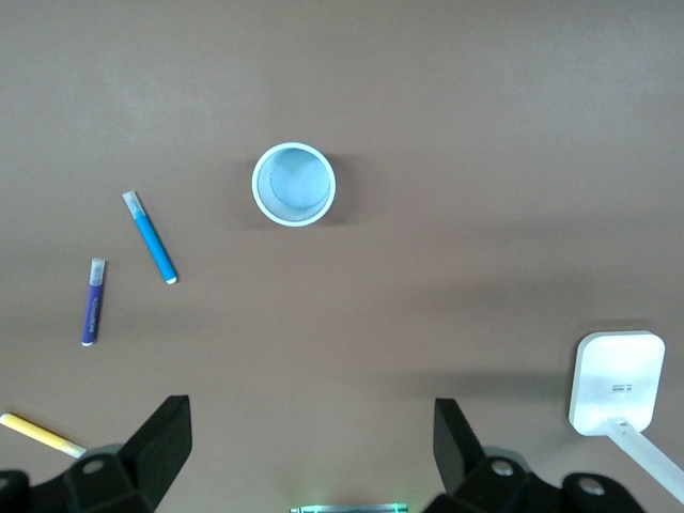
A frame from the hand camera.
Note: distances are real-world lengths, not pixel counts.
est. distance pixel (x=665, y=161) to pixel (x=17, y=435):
1016 mm.
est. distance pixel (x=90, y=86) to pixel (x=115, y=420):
484 mm.
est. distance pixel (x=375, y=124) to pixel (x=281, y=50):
144 mm.
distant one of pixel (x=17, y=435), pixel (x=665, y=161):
Pixel (x=17, y=435).
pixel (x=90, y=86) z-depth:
508 mm.
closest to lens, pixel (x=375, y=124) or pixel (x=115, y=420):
Pixel (x=375, y=124).
